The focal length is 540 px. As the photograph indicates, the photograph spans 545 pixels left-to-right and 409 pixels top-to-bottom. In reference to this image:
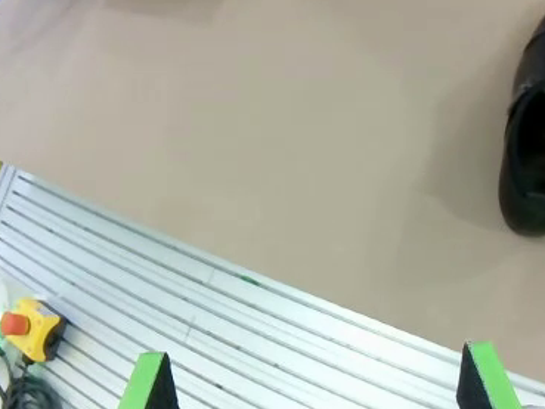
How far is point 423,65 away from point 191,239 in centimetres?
32.7

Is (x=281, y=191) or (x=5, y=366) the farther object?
(x=5, y=366)

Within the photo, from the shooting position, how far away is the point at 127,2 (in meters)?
0.751

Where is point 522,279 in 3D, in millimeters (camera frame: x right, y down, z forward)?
(239, 73, 475)

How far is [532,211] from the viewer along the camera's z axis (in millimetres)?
412

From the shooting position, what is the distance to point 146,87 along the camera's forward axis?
694 mm

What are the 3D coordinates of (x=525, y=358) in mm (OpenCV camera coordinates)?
(238, 147, 457)

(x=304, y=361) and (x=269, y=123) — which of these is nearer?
(x=269, y=123)

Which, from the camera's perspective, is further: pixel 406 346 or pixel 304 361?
pixel 304 361

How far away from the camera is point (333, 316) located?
66.9 centimetres

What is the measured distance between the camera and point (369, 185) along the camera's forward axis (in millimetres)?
553

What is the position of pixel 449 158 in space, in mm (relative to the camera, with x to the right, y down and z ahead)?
(181, -47, 528)

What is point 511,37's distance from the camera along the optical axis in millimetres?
531

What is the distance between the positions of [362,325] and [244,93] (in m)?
0.319

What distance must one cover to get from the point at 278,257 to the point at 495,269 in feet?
0.741

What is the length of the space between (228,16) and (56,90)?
0.292 m

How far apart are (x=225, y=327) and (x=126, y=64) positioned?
1.275ft

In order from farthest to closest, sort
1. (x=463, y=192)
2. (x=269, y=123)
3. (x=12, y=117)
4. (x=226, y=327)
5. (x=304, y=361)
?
(x=12, y=117) → (x=226, y=327) → (x=304, y=361) → (x=269, y=123) → (x=463, y=192)

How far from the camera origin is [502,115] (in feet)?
1.697

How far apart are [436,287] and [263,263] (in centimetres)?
18.5

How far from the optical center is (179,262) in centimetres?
77.0

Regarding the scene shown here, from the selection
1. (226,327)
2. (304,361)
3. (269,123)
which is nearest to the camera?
(269,123)

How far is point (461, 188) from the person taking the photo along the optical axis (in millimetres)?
517
